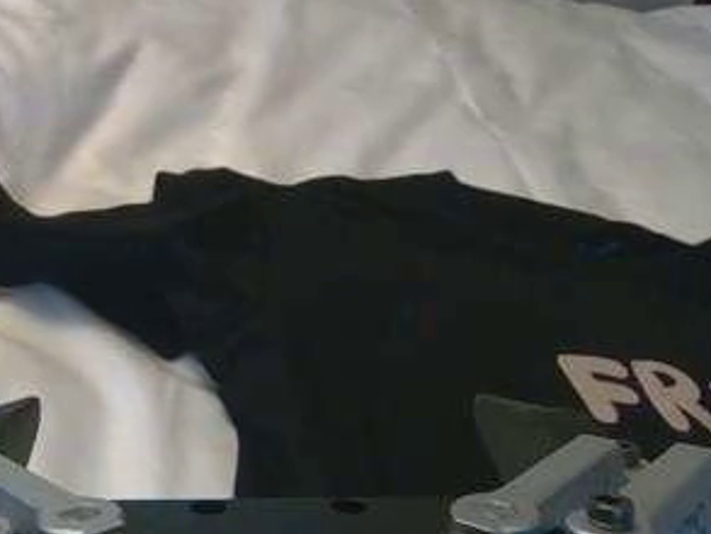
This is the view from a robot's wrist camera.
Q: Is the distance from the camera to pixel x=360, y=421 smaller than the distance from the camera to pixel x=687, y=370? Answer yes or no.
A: Yes.
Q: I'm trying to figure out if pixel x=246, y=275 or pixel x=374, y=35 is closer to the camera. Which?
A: pixel x=246, y=275
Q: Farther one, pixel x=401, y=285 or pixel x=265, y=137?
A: pixel x=265, y=137
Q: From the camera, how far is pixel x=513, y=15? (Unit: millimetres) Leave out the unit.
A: 1275
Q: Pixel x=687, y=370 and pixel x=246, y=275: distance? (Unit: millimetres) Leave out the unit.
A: 226
